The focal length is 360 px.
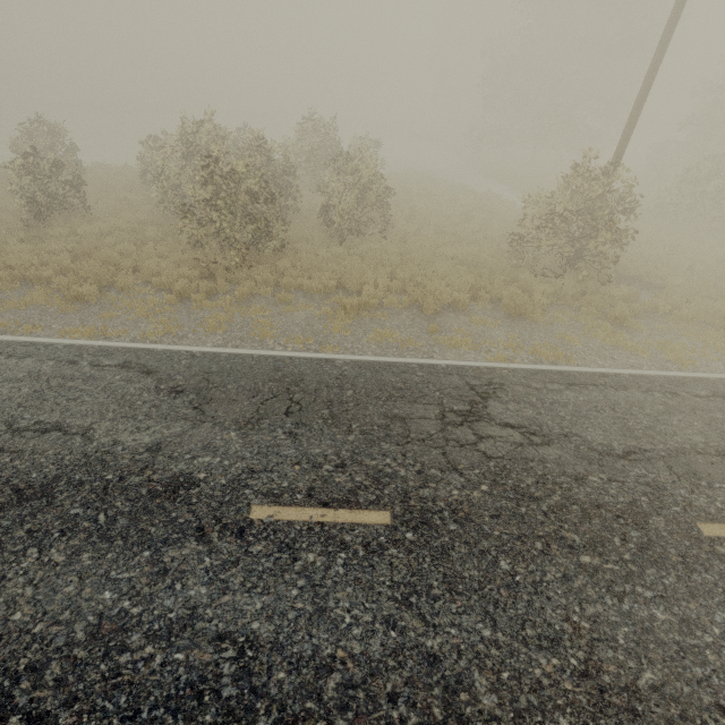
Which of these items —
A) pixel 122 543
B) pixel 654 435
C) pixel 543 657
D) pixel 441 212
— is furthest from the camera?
pixel 441 212

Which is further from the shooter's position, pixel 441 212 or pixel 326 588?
pixel 441 212

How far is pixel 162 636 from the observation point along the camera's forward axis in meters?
3.52

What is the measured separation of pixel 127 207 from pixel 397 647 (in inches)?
675

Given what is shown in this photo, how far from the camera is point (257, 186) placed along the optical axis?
10.0 metres

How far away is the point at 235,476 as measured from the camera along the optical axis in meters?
4.98

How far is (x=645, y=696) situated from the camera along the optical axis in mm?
3383

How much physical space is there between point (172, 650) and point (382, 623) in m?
2.02

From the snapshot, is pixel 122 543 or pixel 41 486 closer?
pixel 122 543

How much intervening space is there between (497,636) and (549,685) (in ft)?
1.77

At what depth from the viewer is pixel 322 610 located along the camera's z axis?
377cm

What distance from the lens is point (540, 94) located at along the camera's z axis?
95.5 feet

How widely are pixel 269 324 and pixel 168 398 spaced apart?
3.16m

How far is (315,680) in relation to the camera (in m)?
3.33

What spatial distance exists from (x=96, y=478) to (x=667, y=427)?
29.5 ft

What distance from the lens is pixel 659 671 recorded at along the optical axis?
3.54 m

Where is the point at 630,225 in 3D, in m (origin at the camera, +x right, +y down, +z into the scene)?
(12.95, -6.60, 17.52)

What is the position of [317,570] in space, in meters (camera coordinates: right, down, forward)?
(-0.50, 2.34, 4.07)

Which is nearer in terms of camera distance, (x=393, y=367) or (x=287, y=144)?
(x=393, y=367)

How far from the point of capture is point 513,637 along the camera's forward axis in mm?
3684

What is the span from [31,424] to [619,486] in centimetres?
878

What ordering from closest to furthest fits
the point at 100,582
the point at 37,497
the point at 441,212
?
the point at 100,582, the point at 37,497, the point at 441,212

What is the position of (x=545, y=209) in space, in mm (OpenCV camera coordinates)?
(5977, -5015, 11844)
